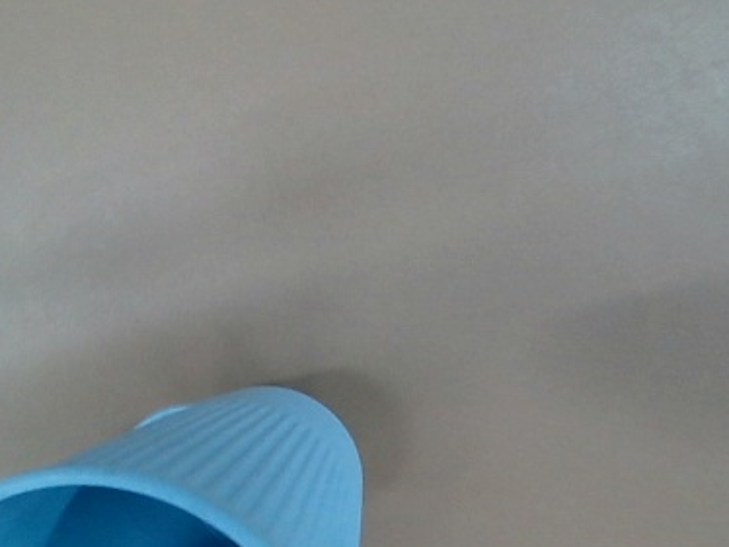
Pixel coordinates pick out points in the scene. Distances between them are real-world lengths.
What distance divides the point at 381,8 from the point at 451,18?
0.040 meters

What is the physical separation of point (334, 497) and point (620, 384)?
11.93 inches

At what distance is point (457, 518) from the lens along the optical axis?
17.75 inches

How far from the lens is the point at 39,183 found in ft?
1.581

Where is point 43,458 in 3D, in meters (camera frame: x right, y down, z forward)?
(-0.212, 0.123, 0.498)

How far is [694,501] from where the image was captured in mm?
422

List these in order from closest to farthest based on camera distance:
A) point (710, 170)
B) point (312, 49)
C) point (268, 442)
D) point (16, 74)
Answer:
point (268, 442), point (710, 170), point (312, 49), point (16, 74)

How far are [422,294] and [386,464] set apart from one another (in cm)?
10.7

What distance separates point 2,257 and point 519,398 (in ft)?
1.107

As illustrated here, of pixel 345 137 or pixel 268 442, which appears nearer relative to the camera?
pixel 268 442

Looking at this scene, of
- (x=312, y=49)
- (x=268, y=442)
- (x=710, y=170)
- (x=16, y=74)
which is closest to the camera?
(x=268, y=442)

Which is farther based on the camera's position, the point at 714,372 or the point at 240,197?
the point at 240,197

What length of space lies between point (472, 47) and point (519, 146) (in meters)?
0.061

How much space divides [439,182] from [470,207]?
0.023m

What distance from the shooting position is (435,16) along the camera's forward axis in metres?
0.429

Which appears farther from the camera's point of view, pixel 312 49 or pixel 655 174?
pixel 312 49

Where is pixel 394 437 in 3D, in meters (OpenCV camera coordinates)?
(0.019, 0.100, 0.454)

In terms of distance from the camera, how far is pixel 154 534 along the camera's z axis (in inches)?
7.41

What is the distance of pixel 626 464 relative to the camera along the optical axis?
42.9cm

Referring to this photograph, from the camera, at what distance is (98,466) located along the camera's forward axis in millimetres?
121

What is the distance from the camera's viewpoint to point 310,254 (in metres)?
0.455

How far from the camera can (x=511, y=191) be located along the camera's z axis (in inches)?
16.93

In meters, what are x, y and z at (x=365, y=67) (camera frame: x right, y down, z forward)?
(0.001, -0.117, 0.438)
